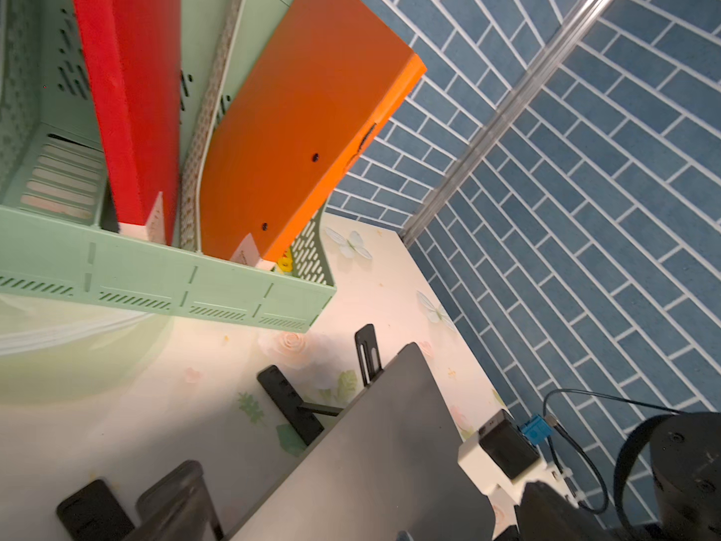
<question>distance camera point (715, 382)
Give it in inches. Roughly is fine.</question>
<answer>Approximately 19 inches.</answer>
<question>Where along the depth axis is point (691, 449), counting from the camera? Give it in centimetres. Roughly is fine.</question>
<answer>Approximately 16 centimetres.</answer>
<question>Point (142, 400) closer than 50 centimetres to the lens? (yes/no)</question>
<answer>Yes.</answer>
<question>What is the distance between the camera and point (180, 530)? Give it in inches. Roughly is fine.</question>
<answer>Approximately 3 inches.</answer>
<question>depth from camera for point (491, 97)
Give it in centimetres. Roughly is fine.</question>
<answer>Approximately 70 centimetres.</answer>
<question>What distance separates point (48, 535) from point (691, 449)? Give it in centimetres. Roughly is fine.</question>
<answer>Approximately 39 centimetres.</answer>
